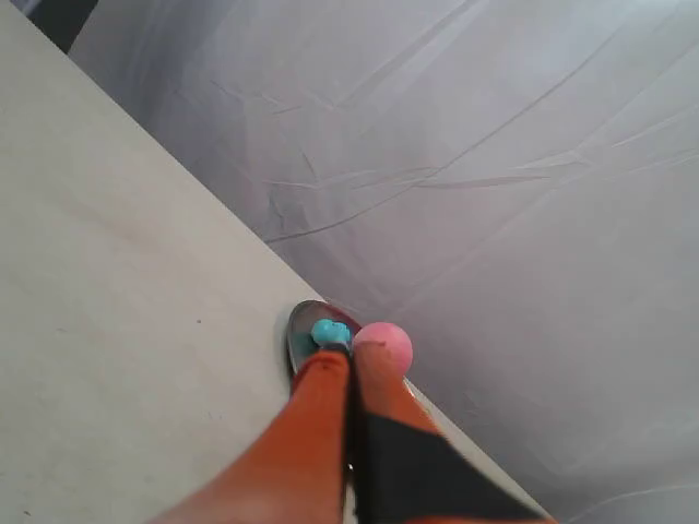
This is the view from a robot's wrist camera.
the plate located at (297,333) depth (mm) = 610
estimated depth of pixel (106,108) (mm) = 612
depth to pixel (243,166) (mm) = 823
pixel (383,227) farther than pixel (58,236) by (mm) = 443
